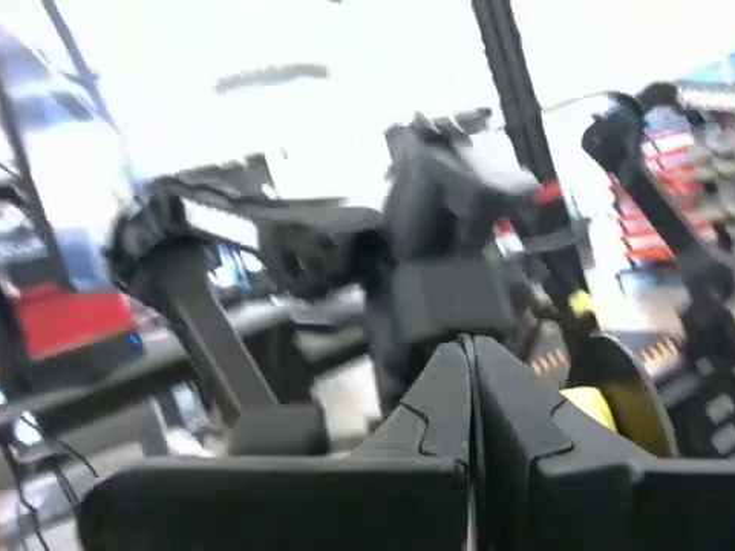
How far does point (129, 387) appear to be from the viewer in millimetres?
764

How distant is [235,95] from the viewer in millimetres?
3442

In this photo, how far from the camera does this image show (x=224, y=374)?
0.459 metres

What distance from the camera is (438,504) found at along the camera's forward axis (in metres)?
0.035

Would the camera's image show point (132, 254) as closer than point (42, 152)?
Yes

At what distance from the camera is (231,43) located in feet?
11.065

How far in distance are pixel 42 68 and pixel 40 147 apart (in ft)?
0.609

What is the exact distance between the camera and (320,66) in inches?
135.62

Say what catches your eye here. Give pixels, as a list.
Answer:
- yellow-and-black roll [601,404]

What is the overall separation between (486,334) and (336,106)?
351.8 centimetres

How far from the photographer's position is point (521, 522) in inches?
2.50

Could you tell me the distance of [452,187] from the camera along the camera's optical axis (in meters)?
0.234

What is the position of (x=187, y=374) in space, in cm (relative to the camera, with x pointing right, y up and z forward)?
(-28.0, -15.5, 80.7)

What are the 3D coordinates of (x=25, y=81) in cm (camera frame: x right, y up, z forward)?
(-47.7, 27.2, 74.1)

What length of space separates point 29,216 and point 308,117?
299.3 cm

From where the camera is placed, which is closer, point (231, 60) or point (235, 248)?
point (235, 248)

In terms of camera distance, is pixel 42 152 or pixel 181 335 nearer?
pixel 181 335
